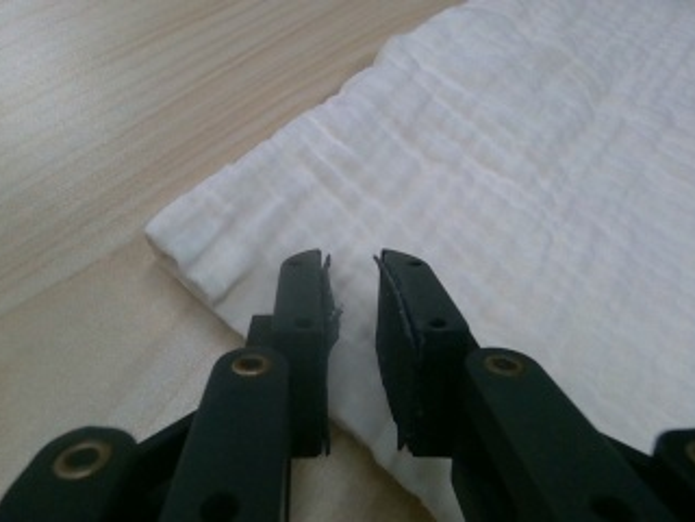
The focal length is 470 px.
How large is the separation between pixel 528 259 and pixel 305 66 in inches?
4.15

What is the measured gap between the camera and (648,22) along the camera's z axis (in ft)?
0.727

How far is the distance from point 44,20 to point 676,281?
0.221 m

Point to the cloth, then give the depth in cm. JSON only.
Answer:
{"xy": [552, 196], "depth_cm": 14.1}

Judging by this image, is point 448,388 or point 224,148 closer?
point 448,388

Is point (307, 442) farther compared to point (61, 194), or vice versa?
point (61, 194)

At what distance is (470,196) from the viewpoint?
0.127m

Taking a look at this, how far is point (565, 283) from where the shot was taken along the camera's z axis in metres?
0.114

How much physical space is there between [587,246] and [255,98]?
0.109 metres

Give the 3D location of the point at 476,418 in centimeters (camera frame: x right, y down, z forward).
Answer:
(1.7, 2.1, 6.5)

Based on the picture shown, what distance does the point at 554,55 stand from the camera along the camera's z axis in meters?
0.187

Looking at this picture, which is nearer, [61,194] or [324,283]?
[324,283]

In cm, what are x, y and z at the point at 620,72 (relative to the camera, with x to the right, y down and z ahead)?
(10.7, -7.4, 19.5)

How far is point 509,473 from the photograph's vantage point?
0.055m

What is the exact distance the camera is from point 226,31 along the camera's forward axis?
0.561ft

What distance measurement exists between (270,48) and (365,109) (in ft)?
0.179

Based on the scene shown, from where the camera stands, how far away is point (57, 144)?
0.130 metres

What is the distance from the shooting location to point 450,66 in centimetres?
16.8
